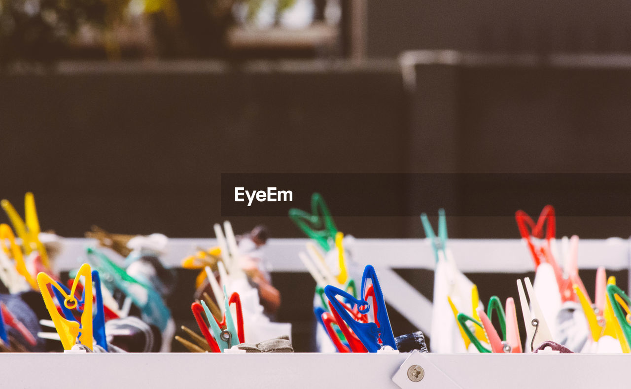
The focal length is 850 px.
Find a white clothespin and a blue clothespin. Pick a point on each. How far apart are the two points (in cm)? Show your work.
White clothespin: pixel (532, 316), depth ≈ 59.2 cm
Blue clothespin: pixel (363, 307), depth ≈ 57.3 cm
Offset in the image plane ≈ 11.8 cm
Depth offset = 59.2 − 57.3 = 1.9 cm
Straight-line distance = √(offset in the image plane² + depth offset²) = √(11.8² + 1.9²) = 12.0 cm
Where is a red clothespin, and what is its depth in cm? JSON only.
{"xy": [347, 332], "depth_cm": 56.8}
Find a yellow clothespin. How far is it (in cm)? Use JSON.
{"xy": [70, 303], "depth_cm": 57.6}
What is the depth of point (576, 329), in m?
0.65
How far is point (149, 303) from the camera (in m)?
0.73
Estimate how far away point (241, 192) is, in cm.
62.3
